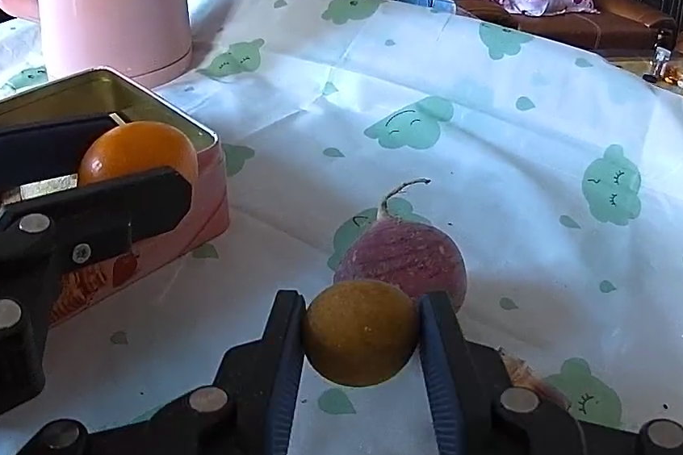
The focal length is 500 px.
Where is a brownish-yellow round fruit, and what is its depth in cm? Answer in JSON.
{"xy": [362, 326], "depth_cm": 10.6}
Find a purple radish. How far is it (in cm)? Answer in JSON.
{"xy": [412, 256], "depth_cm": 17.0}
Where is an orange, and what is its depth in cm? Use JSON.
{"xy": [143, 144], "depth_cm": 13.3}
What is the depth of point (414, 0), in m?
1.544
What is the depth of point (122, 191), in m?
0.110
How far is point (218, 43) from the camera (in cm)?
43.7
